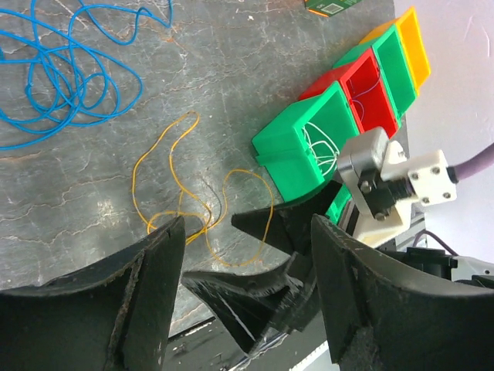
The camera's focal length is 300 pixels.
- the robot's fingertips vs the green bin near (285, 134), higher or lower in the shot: lower
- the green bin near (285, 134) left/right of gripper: right
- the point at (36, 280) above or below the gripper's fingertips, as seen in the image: below
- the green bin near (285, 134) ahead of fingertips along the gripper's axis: 6.7 in
